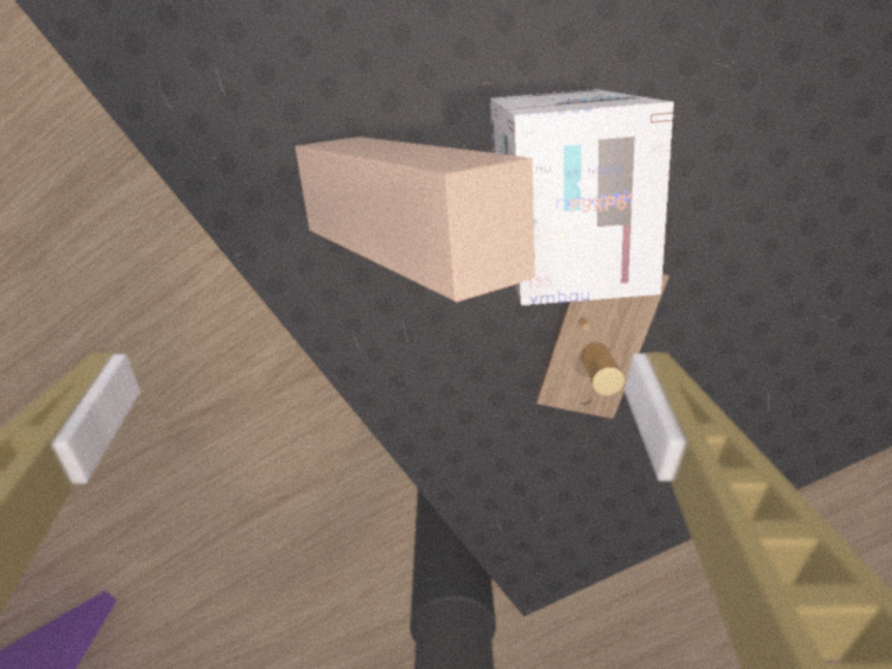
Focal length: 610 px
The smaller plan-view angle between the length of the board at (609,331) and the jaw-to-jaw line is 78 deg.
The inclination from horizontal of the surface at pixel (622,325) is 0 deg.
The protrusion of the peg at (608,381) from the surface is 46 mm.
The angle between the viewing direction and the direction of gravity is 24 deg.
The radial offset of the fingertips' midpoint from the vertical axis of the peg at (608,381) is 218 mm.
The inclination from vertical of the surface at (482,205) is 59 deg.
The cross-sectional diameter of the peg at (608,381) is 24 mm.
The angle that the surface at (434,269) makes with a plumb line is 31 deg.
